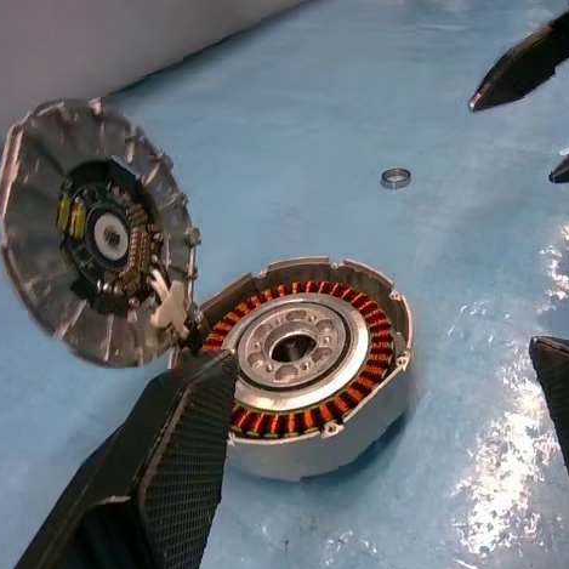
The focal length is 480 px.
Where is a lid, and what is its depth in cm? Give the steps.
Pixel: (100, 242)
Opposite edges: (50, 102), (141, 364)
Apparent size = √((141 − 50)² + (364 − 102)²) = 277 px
Real size ≈ 9.0 cm
Depth = focal length × real size / apparent size = 480 × 9.0 / 277 = 15.6 cm
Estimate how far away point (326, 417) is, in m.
0.16
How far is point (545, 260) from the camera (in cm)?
26.0
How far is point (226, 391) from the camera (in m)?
0.10
